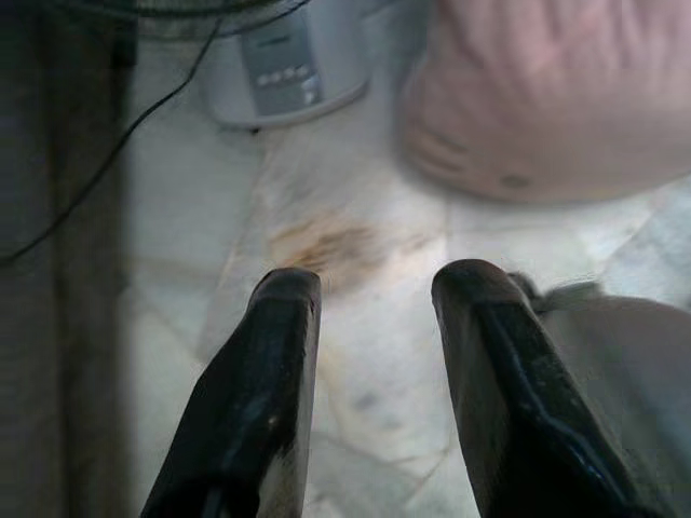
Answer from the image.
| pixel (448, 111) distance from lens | 16.3 inches |
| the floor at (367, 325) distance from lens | 24.9 inches |
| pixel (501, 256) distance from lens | 24.1 inches |
